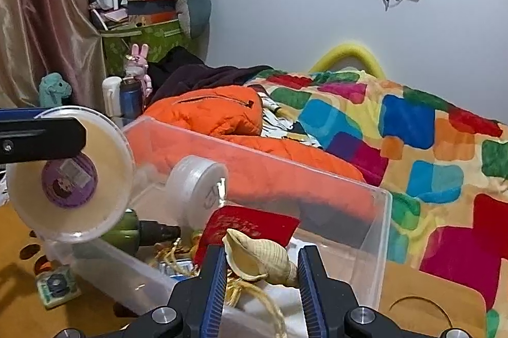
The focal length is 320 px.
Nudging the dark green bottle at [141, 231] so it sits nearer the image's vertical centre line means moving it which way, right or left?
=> right
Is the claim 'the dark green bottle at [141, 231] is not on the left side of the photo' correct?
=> no
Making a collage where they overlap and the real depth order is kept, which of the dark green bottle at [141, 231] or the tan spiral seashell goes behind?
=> the dark green bottle
